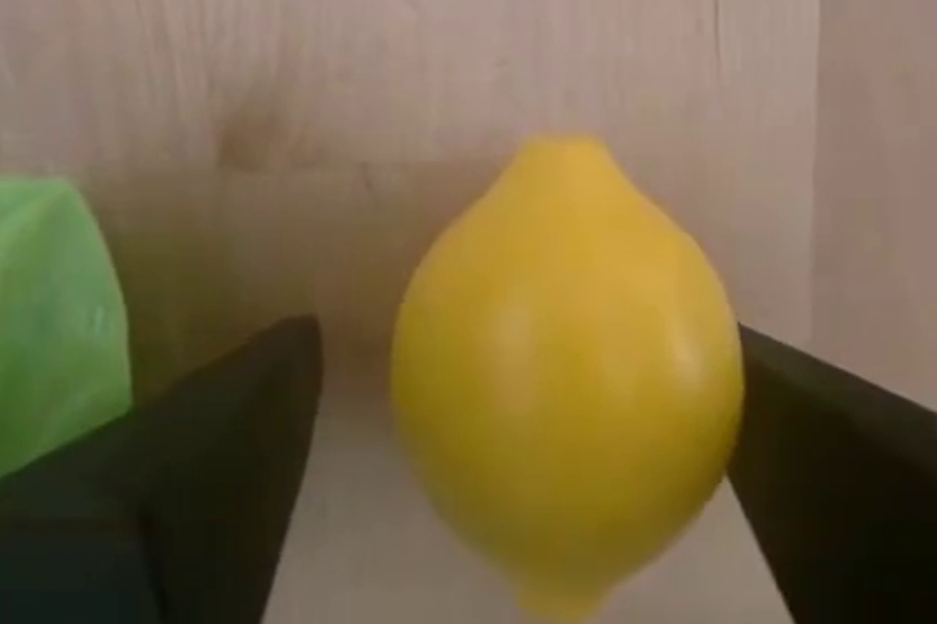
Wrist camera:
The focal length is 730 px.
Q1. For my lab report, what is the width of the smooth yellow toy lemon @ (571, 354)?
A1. I'd estimate 0.043 meters.

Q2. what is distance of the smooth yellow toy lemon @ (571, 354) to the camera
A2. 0.075 meters.

